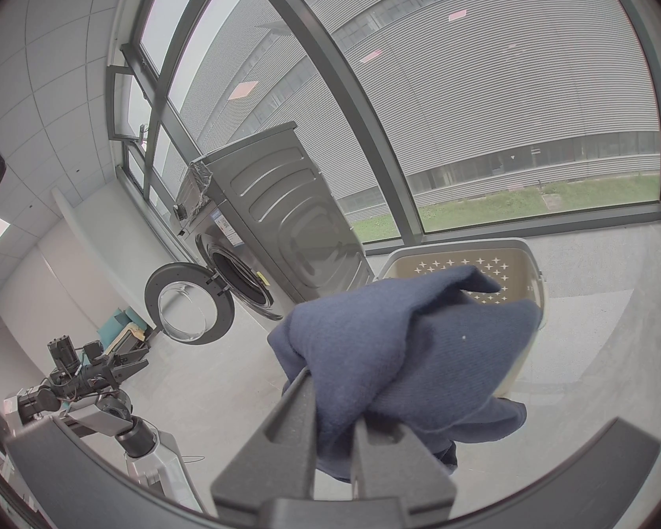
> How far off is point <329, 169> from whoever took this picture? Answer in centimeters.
~111.2 centimeters.
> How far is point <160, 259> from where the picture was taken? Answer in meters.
~3.414 meters.
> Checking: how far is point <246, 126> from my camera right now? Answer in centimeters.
~114.2 centimeters.
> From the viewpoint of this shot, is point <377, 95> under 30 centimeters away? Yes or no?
No.
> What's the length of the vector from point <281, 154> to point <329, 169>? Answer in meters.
~0.593 meters.
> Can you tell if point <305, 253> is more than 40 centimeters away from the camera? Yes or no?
Yes.
